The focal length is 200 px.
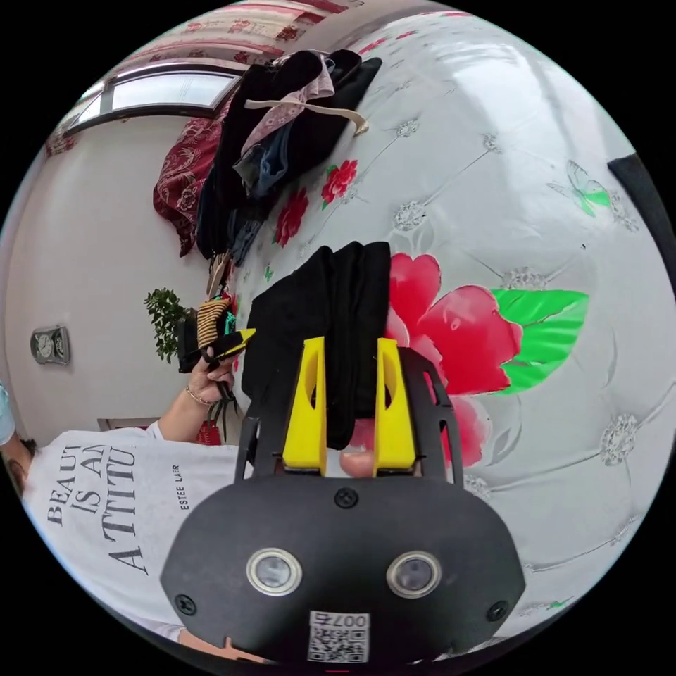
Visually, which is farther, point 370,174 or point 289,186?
point 289,186

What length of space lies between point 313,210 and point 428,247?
261mm

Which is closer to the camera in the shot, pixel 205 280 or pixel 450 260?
pixel 450 260

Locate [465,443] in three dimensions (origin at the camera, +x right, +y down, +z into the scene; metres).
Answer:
(0.098, 0.077, 0.125)

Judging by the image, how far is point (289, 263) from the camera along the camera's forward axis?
1.243 feet

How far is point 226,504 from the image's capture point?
0.04m

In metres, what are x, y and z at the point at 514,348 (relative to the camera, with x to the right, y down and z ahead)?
(0.120, 0.002, 0.105)

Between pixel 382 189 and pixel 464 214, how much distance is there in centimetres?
11.8

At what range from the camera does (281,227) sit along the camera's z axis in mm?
430

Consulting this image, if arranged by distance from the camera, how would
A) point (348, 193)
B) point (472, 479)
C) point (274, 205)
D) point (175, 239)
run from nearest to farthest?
point (472, 479) → point (348, 193) → point (274, 205) → point (175, 239)

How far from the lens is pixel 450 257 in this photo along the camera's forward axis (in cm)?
14.1

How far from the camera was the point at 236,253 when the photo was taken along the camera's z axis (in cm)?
71.7

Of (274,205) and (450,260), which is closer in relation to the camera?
(450,260)

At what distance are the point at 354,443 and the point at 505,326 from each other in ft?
0.64

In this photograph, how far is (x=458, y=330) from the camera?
138mm

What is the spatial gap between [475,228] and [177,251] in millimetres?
1887

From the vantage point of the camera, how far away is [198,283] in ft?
4.30

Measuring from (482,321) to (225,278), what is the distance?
1.31 m

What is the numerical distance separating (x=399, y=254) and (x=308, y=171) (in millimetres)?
370

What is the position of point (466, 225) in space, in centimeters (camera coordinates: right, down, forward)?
(10.5, -10.0, 12.7)

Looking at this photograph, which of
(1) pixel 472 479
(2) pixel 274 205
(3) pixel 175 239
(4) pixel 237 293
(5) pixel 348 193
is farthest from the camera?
(3) pixel 175 239

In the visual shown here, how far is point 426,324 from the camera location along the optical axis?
0.16m

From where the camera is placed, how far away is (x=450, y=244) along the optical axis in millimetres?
140
